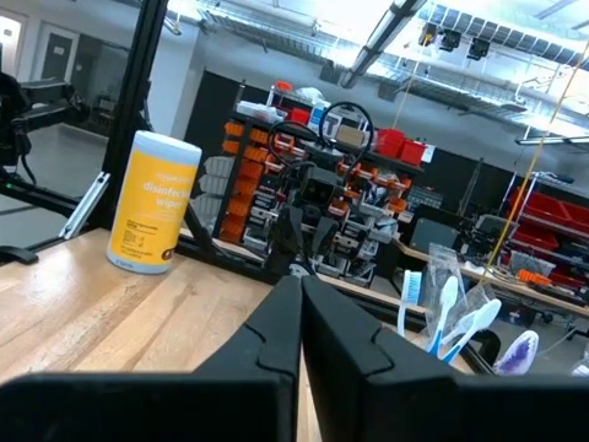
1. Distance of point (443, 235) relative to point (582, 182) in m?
That's roughly 3.74 metres.
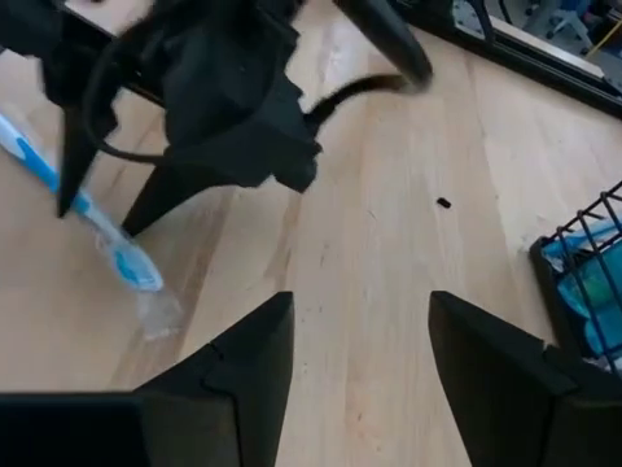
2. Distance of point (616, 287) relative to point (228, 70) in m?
That's roughly 0.29 metres.
